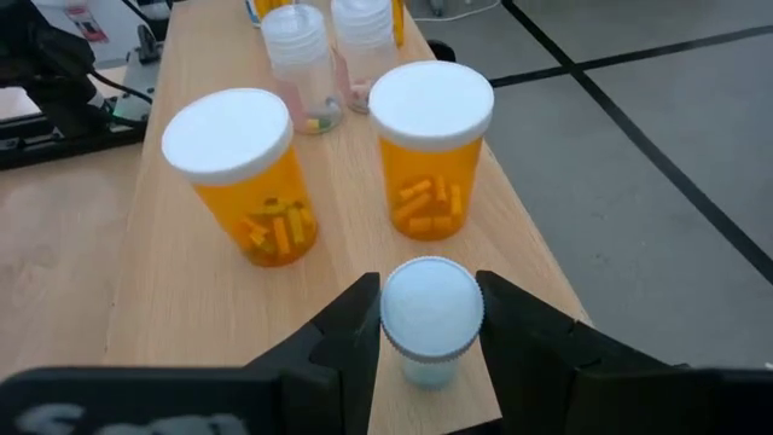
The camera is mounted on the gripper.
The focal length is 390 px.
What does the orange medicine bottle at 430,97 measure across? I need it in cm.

3.8 centimetres

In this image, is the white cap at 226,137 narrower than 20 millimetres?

no

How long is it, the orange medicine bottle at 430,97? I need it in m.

0.074 metres

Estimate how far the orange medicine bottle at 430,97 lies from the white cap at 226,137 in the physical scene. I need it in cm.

7.2 centimetres

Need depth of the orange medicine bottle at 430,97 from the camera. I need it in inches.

5.5 inches

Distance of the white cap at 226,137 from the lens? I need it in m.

0.131 metres

